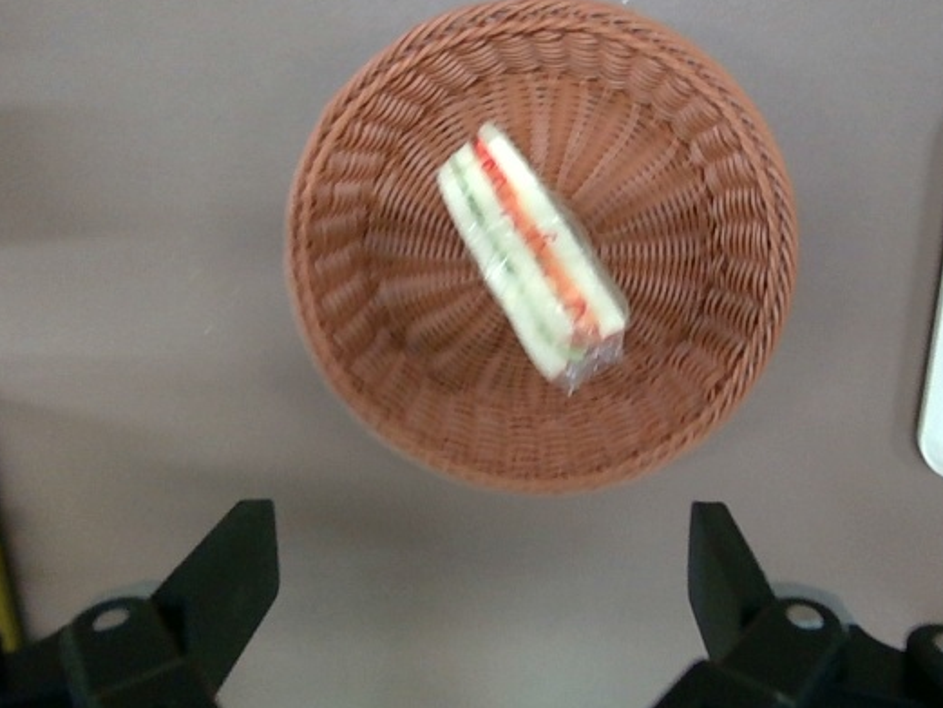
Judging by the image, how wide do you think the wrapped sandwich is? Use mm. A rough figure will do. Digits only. 55
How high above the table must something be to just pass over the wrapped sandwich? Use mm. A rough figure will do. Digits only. 129
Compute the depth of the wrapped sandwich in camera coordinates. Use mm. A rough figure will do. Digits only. 341
